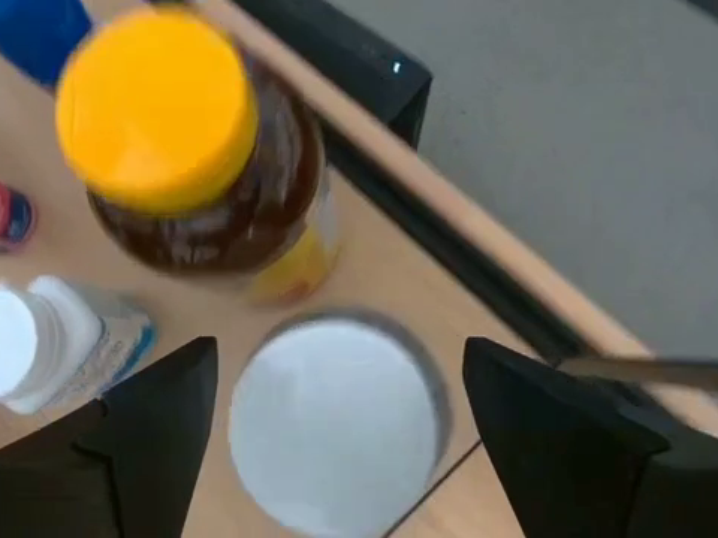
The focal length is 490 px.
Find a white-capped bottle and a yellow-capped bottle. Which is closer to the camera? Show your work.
White-capped bottle: at (42, 342), depth ~ 16.6 cm
Yellow-capped bottle: at (189, 133), depth ~ 11.1 cm
Depths: 11.1 < 16.6
Answer: yellow-capped bottle
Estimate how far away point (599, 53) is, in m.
1.118
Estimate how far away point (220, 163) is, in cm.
11.3
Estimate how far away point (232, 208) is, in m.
0.127
